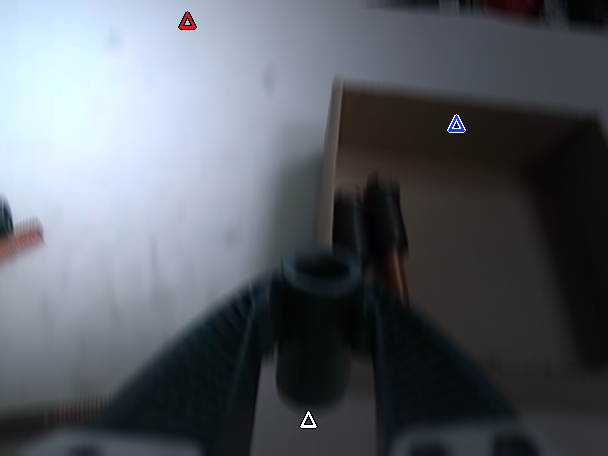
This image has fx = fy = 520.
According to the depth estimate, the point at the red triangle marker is 39.6 centimetres from the camera.
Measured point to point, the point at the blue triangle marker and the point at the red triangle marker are 22.6 centimetres apart.
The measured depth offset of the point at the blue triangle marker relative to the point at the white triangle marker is 7.1 centimetres.
